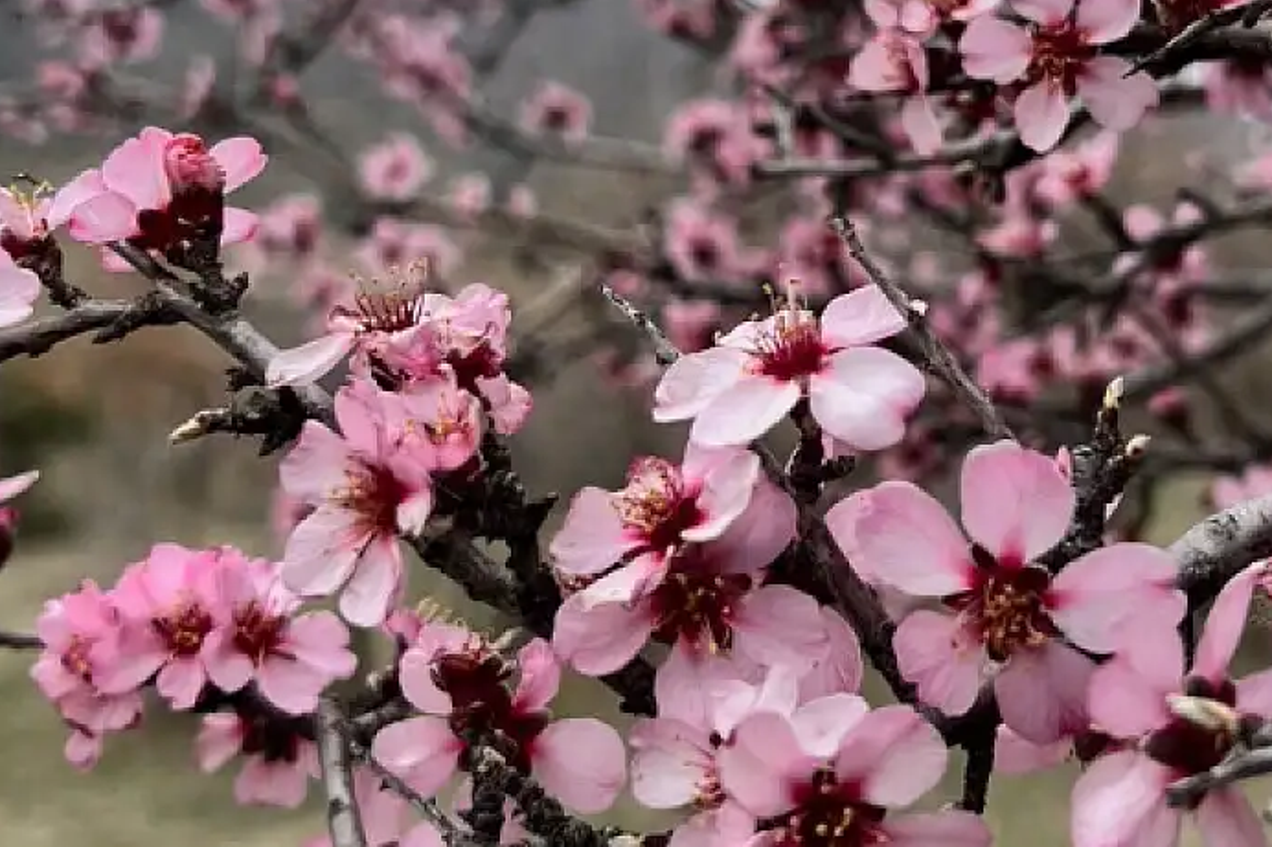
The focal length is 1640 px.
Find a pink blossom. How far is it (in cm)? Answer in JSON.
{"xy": [1008, 588], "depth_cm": 18.4}
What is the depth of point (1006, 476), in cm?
18.2
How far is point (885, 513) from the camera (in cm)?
18.6
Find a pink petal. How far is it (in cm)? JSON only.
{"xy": [1118, 598], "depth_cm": 17.6}
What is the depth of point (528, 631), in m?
0.211
